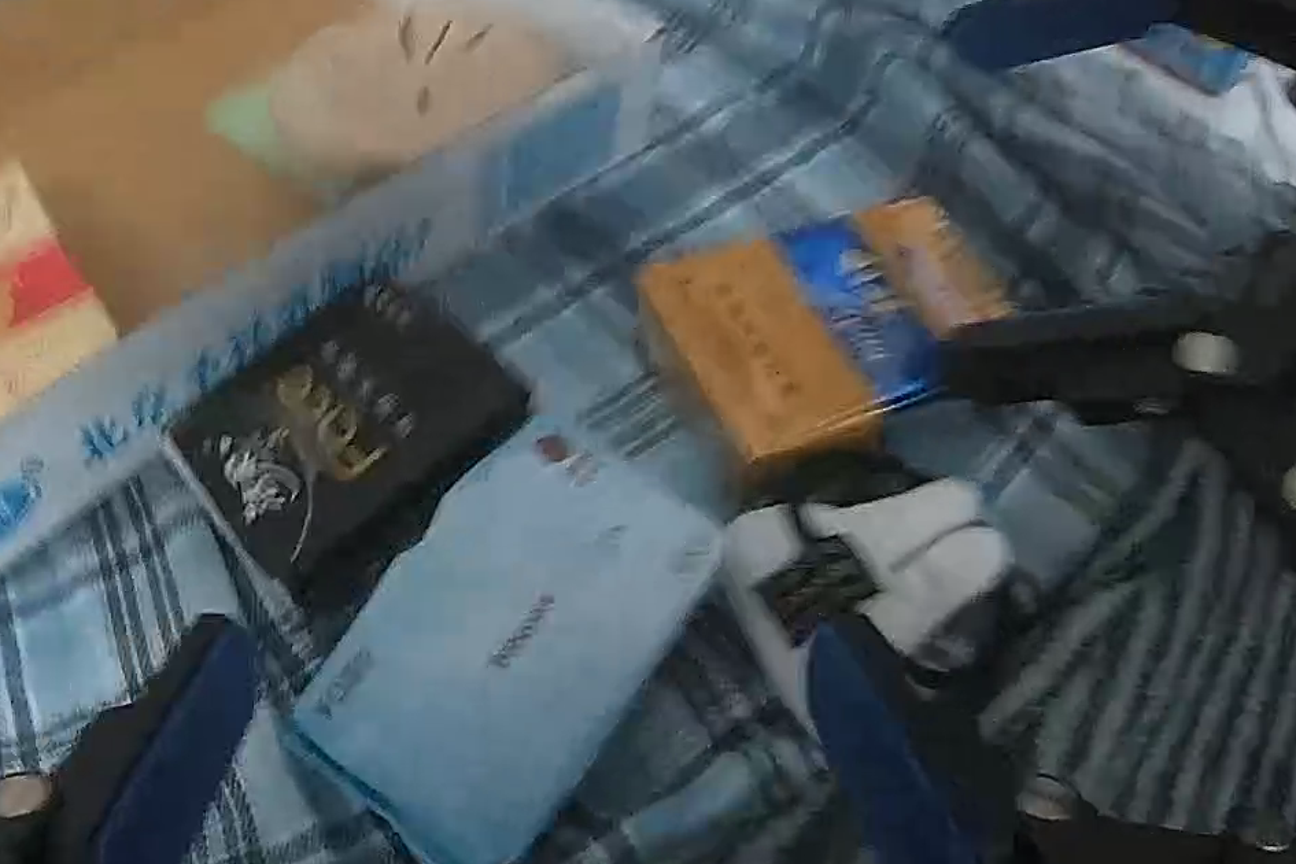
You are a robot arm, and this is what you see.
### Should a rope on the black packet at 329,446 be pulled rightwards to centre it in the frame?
yes

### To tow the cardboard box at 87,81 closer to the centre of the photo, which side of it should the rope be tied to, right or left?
right

